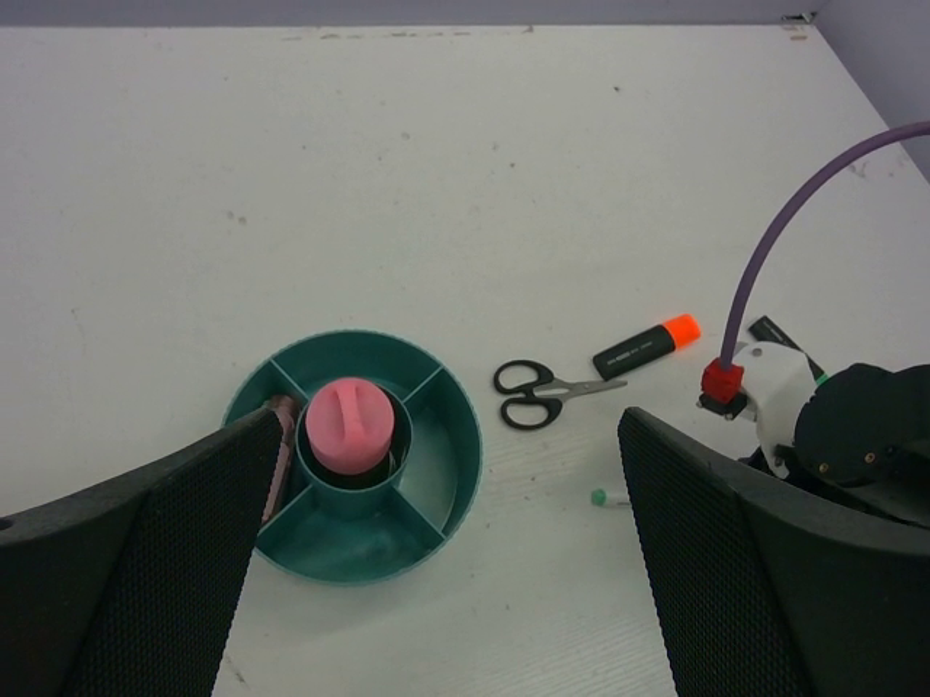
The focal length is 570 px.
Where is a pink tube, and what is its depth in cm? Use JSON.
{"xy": [350, 423], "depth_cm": 26.2}
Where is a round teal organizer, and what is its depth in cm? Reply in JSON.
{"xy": [364, 339], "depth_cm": 35.5}
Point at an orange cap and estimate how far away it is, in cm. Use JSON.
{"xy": [682, 331], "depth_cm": 49.9}
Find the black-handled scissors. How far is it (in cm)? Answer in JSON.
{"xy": [541, 395], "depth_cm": 46.2}
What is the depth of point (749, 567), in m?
0.09
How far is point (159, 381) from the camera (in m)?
0.41
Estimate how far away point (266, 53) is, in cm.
56.4
